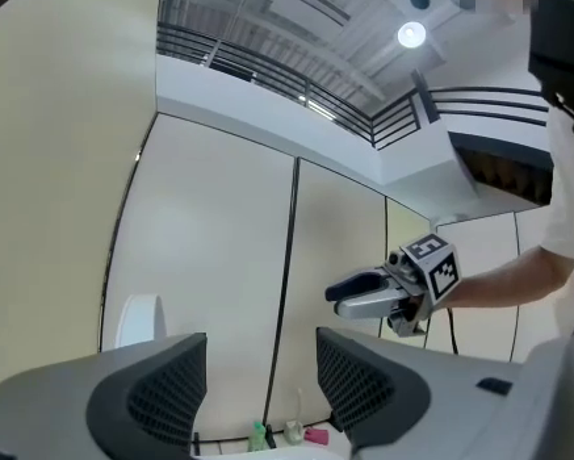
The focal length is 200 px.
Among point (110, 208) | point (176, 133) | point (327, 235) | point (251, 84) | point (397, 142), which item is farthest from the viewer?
point (397, 142)

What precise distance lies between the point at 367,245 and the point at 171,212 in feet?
4.158

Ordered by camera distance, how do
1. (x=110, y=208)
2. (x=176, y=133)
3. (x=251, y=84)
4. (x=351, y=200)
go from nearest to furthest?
(x=110, y=208) < (x=176, y=133) < (x=351, y=200) < (x=251, y=84)

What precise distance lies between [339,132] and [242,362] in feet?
9.041

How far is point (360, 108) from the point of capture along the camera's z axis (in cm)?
498.2

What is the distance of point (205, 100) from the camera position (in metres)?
1.664

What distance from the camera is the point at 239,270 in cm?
93.5

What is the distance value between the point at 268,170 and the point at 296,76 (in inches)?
97.83

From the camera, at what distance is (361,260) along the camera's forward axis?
1.353 m

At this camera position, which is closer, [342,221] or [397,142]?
[342,221]

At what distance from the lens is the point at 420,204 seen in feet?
9.657

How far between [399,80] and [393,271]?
5760mm

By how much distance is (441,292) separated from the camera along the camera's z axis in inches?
9.47

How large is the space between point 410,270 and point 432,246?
0.051m

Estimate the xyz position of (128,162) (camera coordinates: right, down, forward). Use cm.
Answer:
(-66.5, -29.6, 66.5)

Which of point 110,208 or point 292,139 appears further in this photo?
point 292,139

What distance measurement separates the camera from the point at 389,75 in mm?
3851

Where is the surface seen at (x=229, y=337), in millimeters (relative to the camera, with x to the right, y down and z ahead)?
(-268, 516, 851)

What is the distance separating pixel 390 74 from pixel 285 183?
500.4 centimetres

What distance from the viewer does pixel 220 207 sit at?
3.075 ft

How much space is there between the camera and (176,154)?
2.835 feet

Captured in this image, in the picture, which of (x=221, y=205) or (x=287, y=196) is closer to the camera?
(x=221, y=205)

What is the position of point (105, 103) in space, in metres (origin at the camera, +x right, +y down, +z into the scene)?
(-0.482, -0.357, 0.358)
